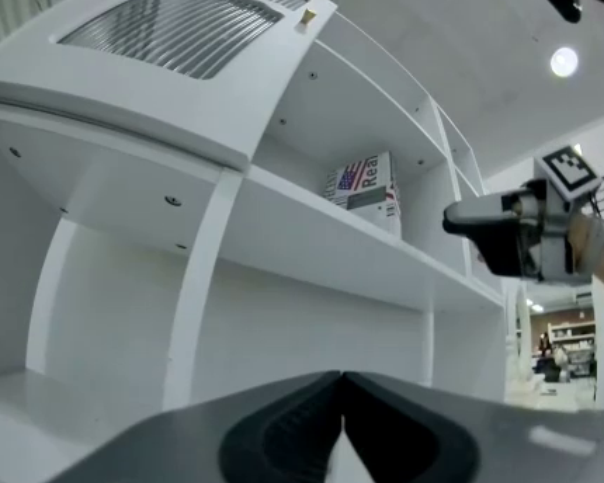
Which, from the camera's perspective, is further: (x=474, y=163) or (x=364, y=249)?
(x=474, y=163)

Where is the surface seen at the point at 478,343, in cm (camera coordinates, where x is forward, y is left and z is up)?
(46.5, -53.5, -30.5)

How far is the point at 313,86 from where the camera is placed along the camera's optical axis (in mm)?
367

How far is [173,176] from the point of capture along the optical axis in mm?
153

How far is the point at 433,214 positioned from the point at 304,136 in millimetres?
352

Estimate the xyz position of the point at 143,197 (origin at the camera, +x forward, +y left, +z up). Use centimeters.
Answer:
(18.6, 15.3, 4.5)

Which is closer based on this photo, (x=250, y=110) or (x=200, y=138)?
(x=200, y=138)

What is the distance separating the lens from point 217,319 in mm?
349

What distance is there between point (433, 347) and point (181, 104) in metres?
0.85

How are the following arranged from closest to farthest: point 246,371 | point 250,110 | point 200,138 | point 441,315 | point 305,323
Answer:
1. point 200,138
2. point 250,110
3. point 246,371
4. point 305,323
5. point 441,315

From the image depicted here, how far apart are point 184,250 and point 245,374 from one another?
9.42 inches

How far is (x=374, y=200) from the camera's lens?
0.41m

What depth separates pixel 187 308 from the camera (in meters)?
0.12

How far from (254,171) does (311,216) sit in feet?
0.22

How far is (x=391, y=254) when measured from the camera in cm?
25.9

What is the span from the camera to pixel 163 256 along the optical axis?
35.2cm

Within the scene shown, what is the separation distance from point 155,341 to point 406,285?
1.536 feet

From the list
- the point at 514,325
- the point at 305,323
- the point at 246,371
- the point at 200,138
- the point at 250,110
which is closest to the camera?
the point at 200,138

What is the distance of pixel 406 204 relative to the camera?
522 millimetres

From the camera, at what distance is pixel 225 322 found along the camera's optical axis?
13.94 inches

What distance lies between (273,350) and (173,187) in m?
0.33

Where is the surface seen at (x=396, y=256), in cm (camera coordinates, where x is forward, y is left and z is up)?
(25.9, -12.4, -1.8)

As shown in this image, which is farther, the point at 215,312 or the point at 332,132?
the point at 332,132
